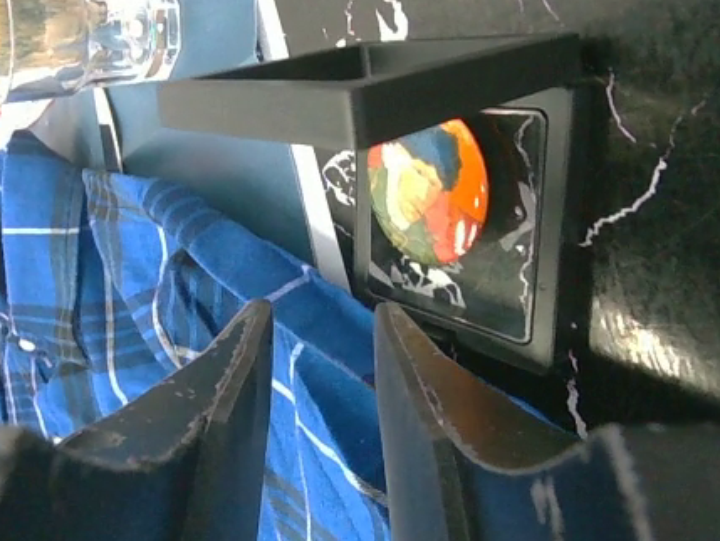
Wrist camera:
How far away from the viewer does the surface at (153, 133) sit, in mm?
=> 305 mm
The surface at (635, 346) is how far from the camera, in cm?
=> 15.5 cm
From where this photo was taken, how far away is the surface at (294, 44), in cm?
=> 22.2 cm
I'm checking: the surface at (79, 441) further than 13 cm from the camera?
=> no
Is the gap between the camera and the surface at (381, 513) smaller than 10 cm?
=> no
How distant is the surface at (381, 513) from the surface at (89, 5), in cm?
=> 21.1 cm
